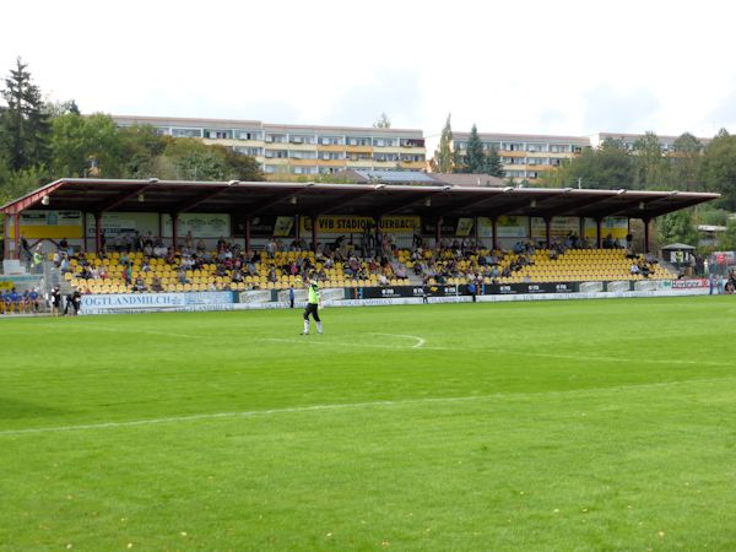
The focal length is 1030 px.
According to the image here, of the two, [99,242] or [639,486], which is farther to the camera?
[99,242]

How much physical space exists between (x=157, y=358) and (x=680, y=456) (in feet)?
52.5

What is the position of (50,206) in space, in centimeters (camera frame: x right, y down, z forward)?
(-1896, -414, 6156)

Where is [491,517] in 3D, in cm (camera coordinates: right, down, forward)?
(104, 203, 867)

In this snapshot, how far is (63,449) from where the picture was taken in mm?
12125

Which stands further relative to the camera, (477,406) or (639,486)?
(477,406)

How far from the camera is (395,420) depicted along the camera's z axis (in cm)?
1399

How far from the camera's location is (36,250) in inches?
2413

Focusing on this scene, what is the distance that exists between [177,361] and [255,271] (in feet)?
128

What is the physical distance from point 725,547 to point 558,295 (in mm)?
60718

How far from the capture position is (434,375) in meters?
19.7

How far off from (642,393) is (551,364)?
5213 mm

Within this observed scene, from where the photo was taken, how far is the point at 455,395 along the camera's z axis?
16609 mm

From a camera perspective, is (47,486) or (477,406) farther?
(477,406)

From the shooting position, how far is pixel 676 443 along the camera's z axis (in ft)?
38.4

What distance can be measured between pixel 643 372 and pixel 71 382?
10.9m

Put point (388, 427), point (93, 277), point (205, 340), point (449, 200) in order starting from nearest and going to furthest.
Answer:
point (388, 427)
point (205, 340)
point (93, 277)
point (449, 200)

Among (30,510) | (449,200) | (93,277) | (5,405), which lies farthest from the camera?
(449,200)

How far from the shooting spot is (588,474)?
33.4 feet

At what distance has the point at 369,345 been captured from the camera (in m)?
28.1

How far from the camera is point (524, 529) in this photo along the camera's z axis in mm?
8289

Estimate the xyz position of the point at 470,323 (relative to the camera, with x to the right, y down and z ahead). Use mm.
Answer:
(3809, 1756, 38281)

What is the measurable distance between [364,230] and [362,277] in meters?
7.64
